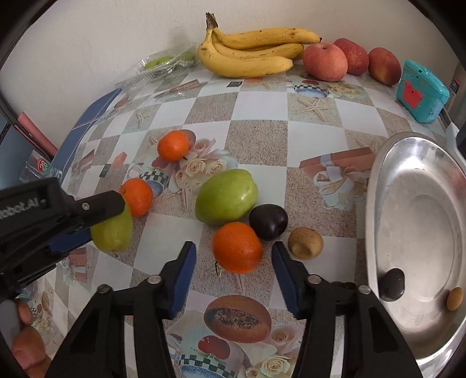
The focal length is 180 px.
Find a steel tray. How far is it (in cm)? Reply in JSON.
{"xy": [378, 186], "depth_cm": 10.6}
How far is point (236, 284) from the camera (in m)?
0.129
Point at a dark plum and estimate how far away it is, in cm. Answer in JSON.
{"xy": [268, 221], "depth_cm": 12.3}
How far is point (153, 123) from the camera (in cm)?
24.1
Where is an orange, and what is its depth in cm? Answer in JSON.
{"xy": [237, 247], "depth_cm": 11.0}
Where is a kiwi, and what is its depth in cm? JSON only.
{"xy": [306, 242], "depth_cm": 10.9}
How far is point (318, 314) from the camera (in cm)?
5.2
